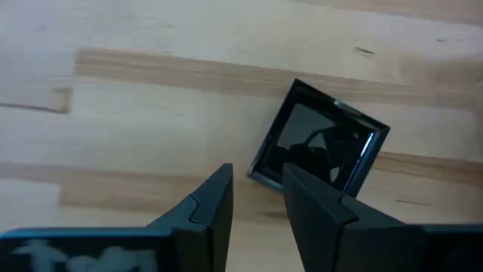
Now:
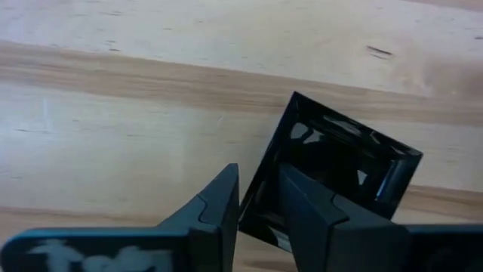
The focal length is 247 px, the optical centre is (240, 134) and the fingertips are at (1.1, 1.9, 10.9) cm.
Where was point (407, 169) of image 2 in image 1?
[377, 139]
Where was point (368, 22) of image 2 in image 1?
[355, 30]
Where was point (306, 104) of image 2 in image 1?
[305, 89]
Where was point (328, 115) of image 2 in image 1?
[321, 98]
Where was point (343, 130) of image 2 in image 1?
[332, 109]
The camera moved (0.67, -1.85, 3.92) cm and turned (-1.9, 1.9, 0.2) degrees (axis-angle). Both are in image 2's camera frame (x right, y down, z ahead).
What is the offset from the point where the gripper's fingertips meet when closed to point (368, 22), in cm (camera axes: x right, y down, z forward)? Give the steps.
In image 1: (355, 30)
Lens distortion: small
Corrected for the turn = (355, 30) rotated by (1.9, -1.9, -0.2) degrees = (346, 21)
Shift in x = 346 - 368 = -22 px
Pixels from centre = 346 - 240 = 106 px
Depth = (focal length * move right - pixels from centre * move ahead) / shift = (247 * 0.67 - 106 * 3.92) / (-22) = (165.49 - 415.52) / (-22) = -250.03 / (-22) = 11.4 cm
Right of the camera = (x - centre x) * depth / focal length = (368 - 240) * 11.4 / 247 = 5.9 cm
Down from the camera = (y - centre y) * depth / focal length = (22 - 134) * 11.4 / 247 = -5.2 cm
Offset = (right, down, depth) - fingertips = (5.9, -5.2, 11.4) - (1.1, 1.9, 10.9) = (4.8, -7.1, 0.5) cm
Between the fingers? no
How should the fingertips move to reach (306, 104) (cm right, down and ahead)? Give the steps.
In image 1: (305, 89)
Lens distortion: small
Corrected for the turn = (305, 89) rotated by (1.9, -1.9, -0.2) degrees = (297, 81)
Shift in y = 81 - 104 = -23 px
Pixels from centre = 81 - 134 = -53 px
Depth = (focal length * move down - pixels from centre * move ahead) / shift = (247 * (-1.85) - (-53) * 3.92) / (-23) = (-456.95 - (-207.76)) / (-23) = -249.19 / (-23) = 10.8 cm
Right of the camera = (x - centre x) * depth / focal length = (306 - 240) * 10.8 / 247 = 2.9 cm
Down from the camera = (y - centre y) * depth / focal length = (104 - 134) * 10.8 / 247 = -1.3 cm
Offset = (right, down, depth) - fingertips = (2.9, -1.3, 10.8) - (1.1, 1.9, 10.9) = (1.8, -3.2, -0.1) cm
Between the fingers? no
